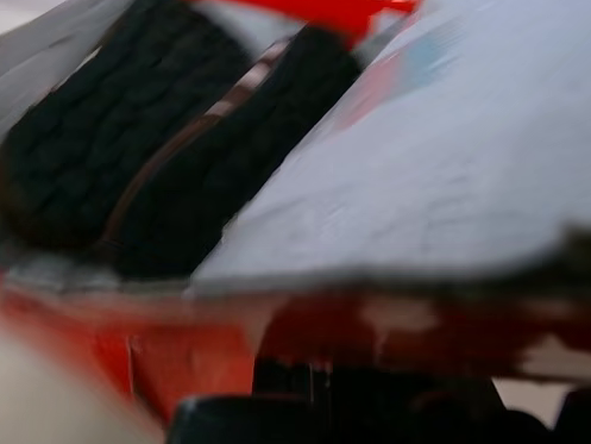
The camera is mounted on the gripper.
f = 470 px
Prompt: Need depth of the point at (495, 99) from the camera. Give it in cm. Digits only.
Response: 8.8

Prompt: Estimate how far from the lens the point at (465, 320) is. Give it in cm. Digits only.
Response: 6.6

Prompt: Less than 3.2 centimetres from the camera: is that where the point at (515, 346) is? Yes or no?
Response: No.

Prompt: In this picture, how far from the camera is the point at (409, 341)? Give it in cm. Digits only.
Response: 7.2

Prompt: Distance between the point at (495, 99) and the point at (465, 320) please
Give it in cm. Digits only.
Response: 4.6

